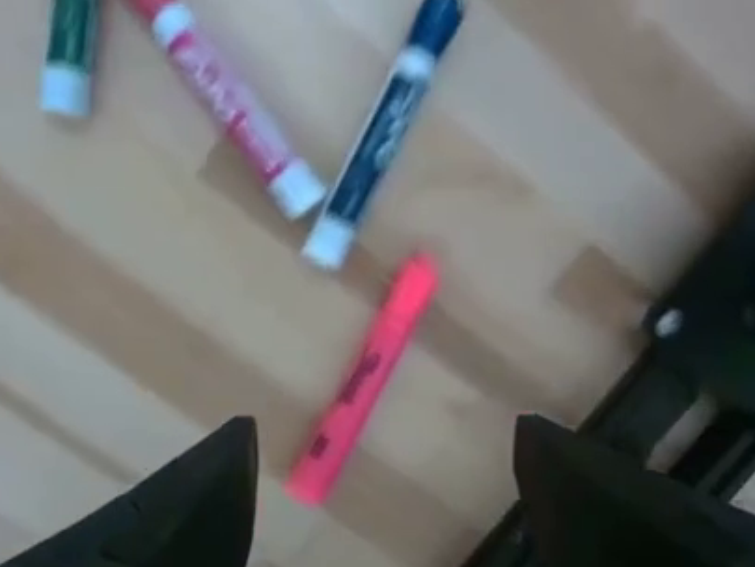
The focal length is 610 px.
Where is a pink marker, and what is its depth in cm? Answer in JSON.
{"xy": [228, 97], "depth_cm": 23.5}
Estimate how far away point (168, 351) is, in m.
0.268
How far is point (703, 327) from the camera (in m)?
0.263
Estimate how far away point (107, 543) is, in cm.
6.3
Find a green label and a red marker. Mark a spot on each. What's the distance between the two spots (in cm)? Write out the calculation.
Green label: pixel (75, 21), depth ≈ 22.5 cm
Red marker: pixel (336, 437), depth ≈ 26.8 cm
Difference in the image plane ≈ 19.1 cm
Depth difference = 26.8 - 22.5 = 4.3 cm
Total distance = √(difference in the image plane² + depth difference²) = √(19.1² + 4.3²) = 19.6 cm
